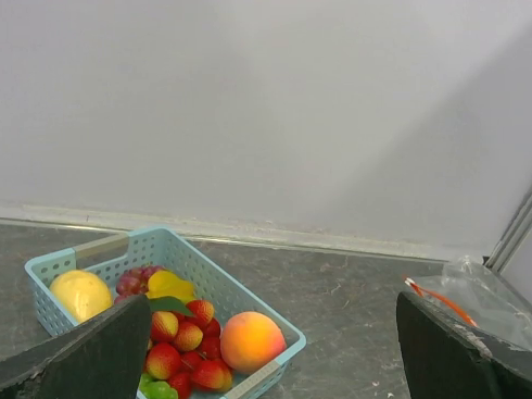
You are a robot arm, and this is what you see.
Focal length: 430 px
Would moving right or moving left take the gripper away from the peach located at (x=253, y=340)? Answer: right
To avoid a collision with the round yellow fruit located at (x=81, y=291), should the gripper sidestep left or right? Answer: right
